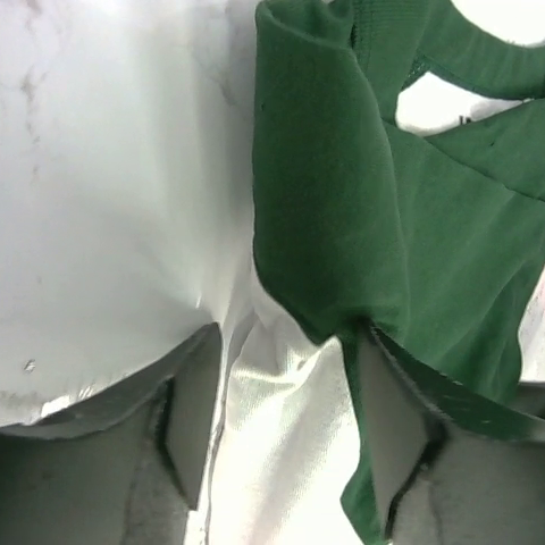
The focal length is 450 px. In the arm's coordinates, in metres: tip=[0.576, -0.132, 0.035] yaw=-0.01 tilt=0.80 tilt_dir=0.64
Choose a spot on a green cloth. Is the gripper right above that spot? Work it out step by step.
Green cloth: at (414, 235)
Spot straight below the gripper: (286, 330)
Gap right in the picture ~ 0.079 m
Gap up in the picture ~ 0.013 m
Picture right, in the arm's axes = (cos(yaw), sin(yaw)) = (cos(-0.01), sin(-0.01)) = (1.000, -0.010)
Picture up, in the arm's axes = (-sin(yaw), cos(yaw)) = (0.010, 1.000)
Move = gap right * picture right + gap up * picture up = 0.079 * (1.000, -0.010) + 0.013 * (0.010, 1.000) = (0.079, 0.012) m
Goal = tip + move = (0.576, -0.132) + (0.079, 0.012) = (0.655, -0.120) m
Length of the move = sqrt(0.079**2 + 0.012**2) = 0.080 m
Lined up (within 0.02 m)? 0.080 >= 0.02, so no
